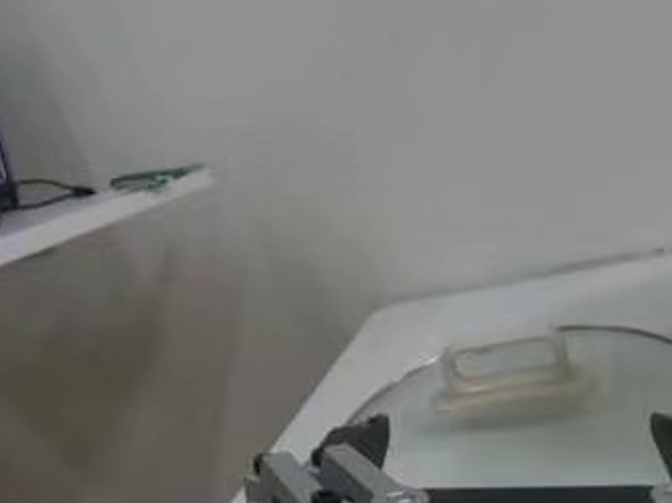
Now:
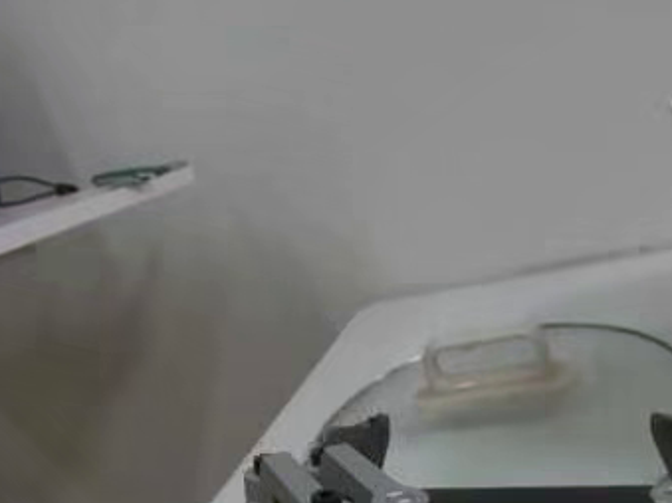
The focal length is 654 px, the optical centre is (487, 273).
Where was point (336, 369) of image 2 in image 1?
[351, 371]
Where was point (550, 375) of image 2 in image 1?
[567, 377]
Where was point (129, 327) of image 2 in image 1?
[145, 329]
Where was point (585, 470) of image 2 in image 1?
[605, 473]
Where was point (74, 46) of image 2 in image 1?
[92, 51]
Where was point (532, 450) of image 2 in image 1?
[551, 453]
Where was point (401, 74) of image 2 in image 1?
[416, 77]
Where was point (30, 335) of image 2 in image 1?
[48, 337]
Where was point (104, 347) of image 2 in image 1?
[120, 349]
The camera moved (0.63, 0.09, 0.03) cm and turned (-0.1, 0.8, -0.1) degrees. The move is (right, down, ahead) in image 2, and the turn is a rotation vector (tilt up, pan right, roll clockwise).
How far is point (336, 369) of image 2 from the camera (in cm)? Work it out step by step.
Match in image 1: (351, 371)
Lens distortion: small
With the camera's turn undone = (351, 371) rotated by (0.1, -0.8, 0.1) degrees = (341, 370)
Disparity in x = 341 - 336 = 5 px, too small to triangulate
Depth by eye: about 62.2 cm
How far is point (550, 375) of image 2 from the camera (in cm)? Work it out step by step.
Match in image 1: (567, 377)
Lens distortion: small
With the camera's turn undone = (567, 377) rotated by (0.1, -0.8, 0.1) degrees = (558, 376)
Disparity in x = 558 - 550 = 8 px, too small to triangulate
Depth by eye: about 45.3 cm
